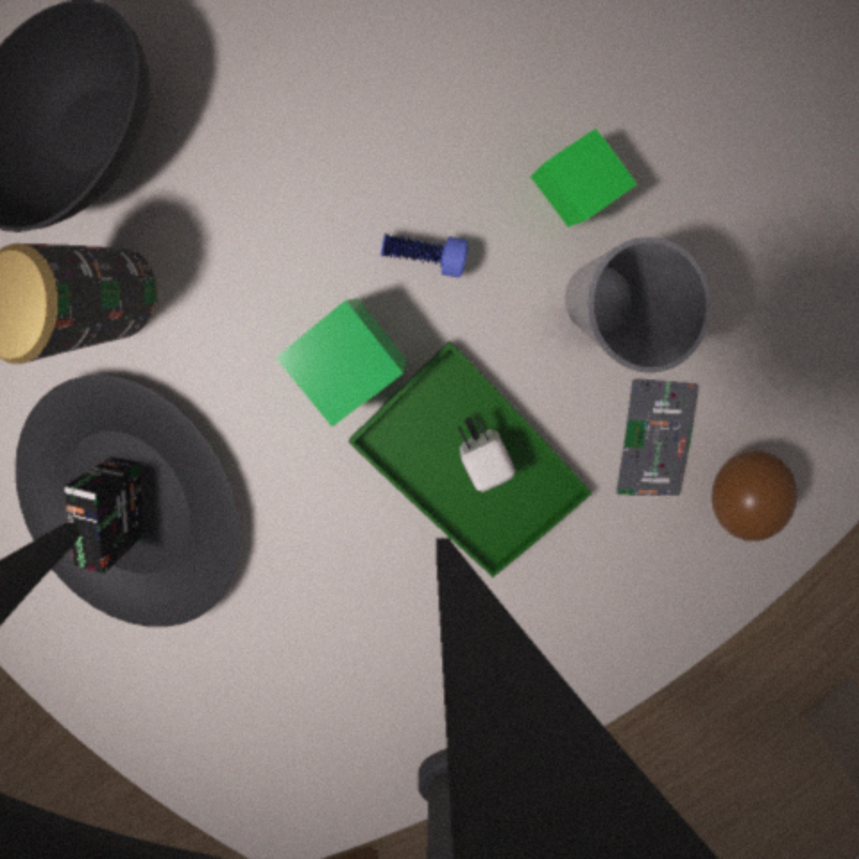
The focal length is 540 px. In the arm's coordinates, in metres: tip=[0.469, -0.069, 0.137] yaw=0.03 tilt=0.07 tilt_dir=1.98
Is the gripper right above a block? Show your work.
Block: pixel (342, 360)
Going straight down, the gripper lands at: (351, 386)
Offset right in the image ≈ -0.005 m
Offset up in the image ≈ 0.015 m
Image right, in the arm's axes = (cos(yaw), sin(yaw)) = (cos(0.03), sin(0.03)) = (1.000, 0.030)
Image up, in the arm's axes = (-sin(yaw), cos(yaw)) = (-0.030, 1.000)
Move = offset right × image right + offset up × image up = -0.005 × (1.000, 0.030) + 0.015 × (-0.030, 1.000) = (-0.005, 0.015) m
Target = tip + move = (0.469, -0.069) + (-0.005, 0.015) = (0.464, -0.054) m
Length of the move = √((-0.005)² + 0.015²) = 0.016 m
Lined up (within 0.02 m)? 0.016 < 0.02, so yes
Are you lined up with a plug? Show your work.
Plug: pixel (485, 457)
Going straight down, the gripper lands at: (351, 386)
Offset right in the image ≈ 0.079 m
Offset up in the image ≈ -0.047 m
Image right, in the arm's axes = (cos(yaw), sin(yaw)) = (cos(0.03), sin(0.03)) = (1.000, 0.030)
Image up, in the arm's axes = (-sin(yaw), cos(yaw)) = (-0.030, 1.000)
Move = offset right × image right + offset up × image up = 0.079 × (1.000, 0.030) + (-0.047) × (-0.030, 1.000) = (0.080, -0.045) m
Target = tip + move = (0.469, -0.069) + (0.080, -0.045) = (0.549, -0.114) m
Length of the move = √(0.080² + (-0.045)²) = 0.092 m
Lined up (within 0.02 m)? 0.092 ≥ 0.02, so no
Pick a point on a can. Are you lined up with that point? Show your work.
Can: pixel (61, 299)
Going straight down, the gripper lands at: (351, 386)
Offset right in the image ≈ -0.145 m
Offset up in the image ≈ 0.060 m
Image right, in the arm's axes = (cos(yaw), sin(yaw)) = (cos(0.03), sin(0.03)) = (1.000, 0.030)
Image up, in the arm's axes = (-sin(yaw), cos(yaw)) = (-0.030, 1.000)
Move = offset right × image right + offset up × image up = -0.145 × (1.000, 0.030) + 0.060 × (-0.030, 1.000) = (-0.147, 0.056) m
Target = tip + move = (0.469, -0.069) + (-0.147, 0.056) = (0.322, -0.013) m
Length of the move = √((-0.147)² + 0.056²) = 0.157 m
Lined up (within 0.02 m)? 0.157 ≥ 0.02, so no
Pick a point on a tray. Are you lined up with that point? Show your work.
Tray: pixel (437, 475)
Going straight down, the gripper lands at: (351, 386)
Offset right in the image ≈ 0.050 m
Offset up in the image ≈ -0.071 m
Image right, in the arm's axes = (cos(yaw), sin(yaw)) = (cos(0.03), sin(0.03)) = (1.000, 0.030)
Image up, in the arm's axes = (-sin(yaw), cos(yaw)) = (-0.030, 1.000)
Move = offset right × image right + offset up × image up = 0.050 × (1.000, 0.030) + (-0.071) × (-0.030, 1.000) = (0.052, -0.069) m
Target = tip + move = (0.469, -0.069) + (0.052, -0.069) = (0.521, -0.138) m
Length of the move = √(0.052² + (-0.069)²) = 0.086 m
Lined up (within 0.02 m)? 0.086 ≥ 0.02, so no
